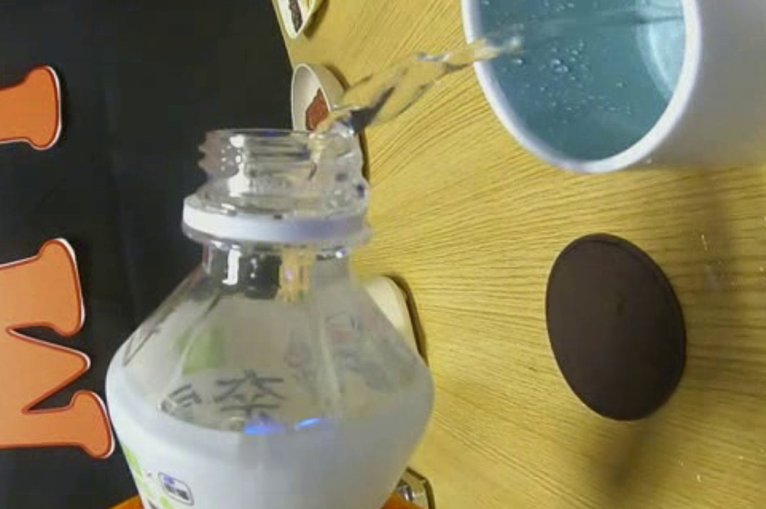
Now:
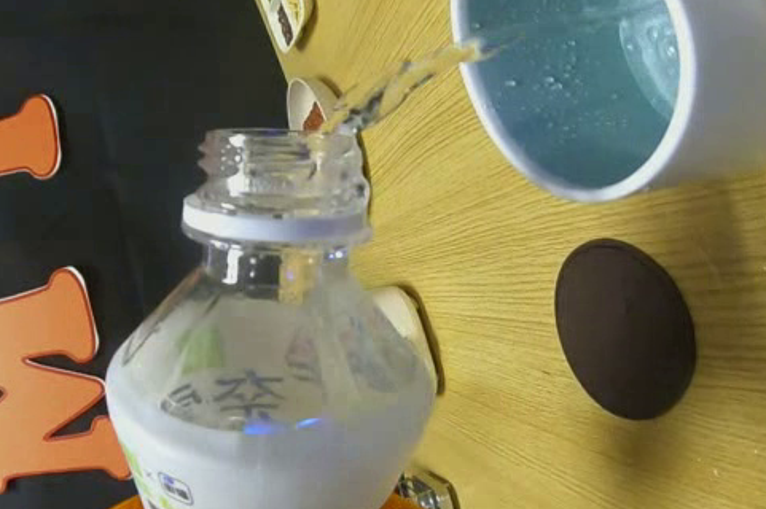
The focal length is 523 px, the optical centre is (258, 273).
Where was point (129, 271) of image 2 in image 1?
[120, 246]
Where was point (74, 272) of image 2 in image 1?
[64, 244]
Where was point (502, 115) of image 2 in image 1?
[506, 91]
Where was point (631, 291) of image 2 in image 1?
[624, 289]
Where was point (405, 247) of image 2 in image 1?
[398, 238]
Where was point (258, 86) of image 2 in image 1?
[265, 71]
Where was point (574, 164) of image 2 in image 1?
[574, 139]
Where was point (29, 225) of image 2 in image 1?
[24, 194]
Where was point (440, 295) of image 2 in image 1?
[430, 287]
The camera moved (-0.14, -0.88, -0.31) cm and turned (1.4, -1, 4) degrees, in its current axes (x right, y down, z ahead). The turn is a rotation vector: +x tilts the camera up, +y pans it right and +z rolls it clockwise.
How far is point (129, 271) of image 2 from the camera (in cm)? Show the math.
Match in image 1: (120, 246)
Lens distortion: small
Corrected for the turn = (120, 246) rotated by (-1.4, 1, -4) degrees = (129, 268)
Shift in y = 268 − 271 = -3 px, too small to triangulate
Depth ≈ 75.3 cm
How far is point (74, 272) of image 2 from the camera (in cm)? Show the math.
Match in image 1: (64, 244)
Lens distortion: too large to triangulate
Depth ≈ 75.4 cm
